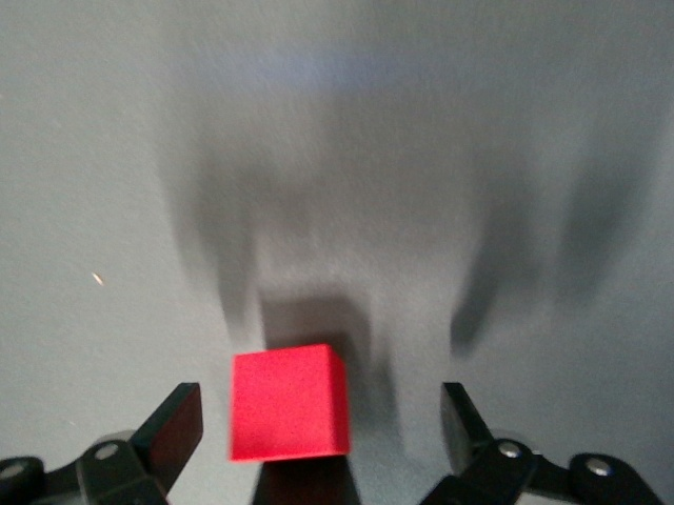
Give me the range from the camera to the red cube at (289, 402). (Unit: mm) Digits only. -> 138
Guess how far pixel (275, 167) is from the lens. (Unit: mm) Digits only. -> 136
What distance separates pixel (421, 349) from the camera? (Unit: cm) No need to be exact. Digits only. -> 16
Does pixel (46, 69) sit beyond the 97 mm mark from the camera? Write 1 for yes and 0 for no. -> 1
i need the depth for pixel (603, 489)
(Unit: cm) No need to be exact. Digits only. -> 9
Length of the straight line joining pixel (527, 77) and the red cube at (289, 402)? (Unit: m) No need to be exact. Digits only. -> 0.13
